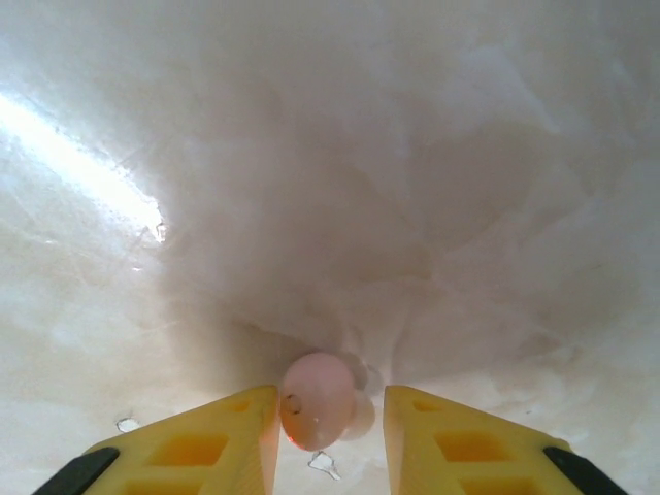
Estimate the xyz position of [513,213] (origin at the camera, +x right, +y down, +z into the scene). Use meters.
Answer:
(0.035, -0.007, 0.077)

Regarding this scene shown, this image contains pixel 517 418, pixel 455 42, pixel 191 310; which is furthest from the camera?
pixel 517 418

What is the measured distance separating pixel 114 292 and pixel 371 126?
57mm

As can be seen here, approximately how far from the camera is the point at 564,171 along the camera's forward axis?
73 mm

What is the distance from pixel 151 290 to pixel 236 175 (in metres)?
0.029

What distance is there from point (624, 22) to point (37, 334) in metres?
0.117

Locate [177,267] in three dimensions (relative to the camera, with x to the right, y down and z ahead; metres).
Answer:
(-0.029, 0.003, 0.076)

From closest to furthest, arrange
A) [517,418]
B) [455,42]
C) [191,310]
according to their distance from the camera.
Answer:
[455,42] < [191,310] < [517,418]

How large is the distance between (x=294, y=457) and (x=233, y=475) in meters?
0.061

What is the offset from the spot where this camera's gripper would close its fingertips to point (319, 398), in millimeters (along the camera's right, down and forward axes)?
(-3, -4, -7)

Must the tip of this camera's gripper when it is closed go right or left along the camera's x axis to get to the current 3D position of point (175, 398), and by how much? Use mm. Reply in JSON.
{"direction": "left", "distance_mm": 37}

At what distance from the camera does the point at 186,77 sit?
0.059 meters

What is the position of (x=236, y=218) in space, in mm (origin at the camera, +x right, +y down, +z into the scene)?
(-17, -6, 72)

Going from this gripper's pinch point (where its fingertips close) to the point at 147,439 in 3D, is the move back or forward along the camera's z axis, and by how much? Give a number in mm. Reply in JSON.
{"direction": "back", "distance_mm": 27}

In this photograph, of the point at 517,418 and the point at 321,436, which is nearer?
the point at 321,436

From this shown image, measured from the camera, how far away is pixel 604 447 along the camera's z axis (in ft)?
0.415

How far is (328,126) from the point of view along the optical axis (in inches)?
2.55

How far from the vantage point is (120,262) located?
0.074 metres

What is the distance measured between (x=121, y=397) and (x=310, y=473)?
58 millimetres

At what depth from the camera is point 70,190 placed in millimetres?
66

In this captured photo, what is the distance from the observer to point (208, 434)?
0.230 ft

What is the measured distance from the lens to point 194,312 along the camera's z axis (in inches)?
3.22

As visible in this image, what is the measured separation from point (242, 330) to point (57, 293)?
1.41 inches

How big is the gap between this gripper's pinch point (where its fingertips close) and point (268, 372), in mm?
17

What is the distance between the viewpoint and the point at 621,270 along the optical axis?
88 millimetres

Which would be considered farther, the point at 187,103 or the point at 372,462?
the point at 372,462

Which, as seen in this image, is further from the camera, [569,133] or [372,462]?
[372,462]
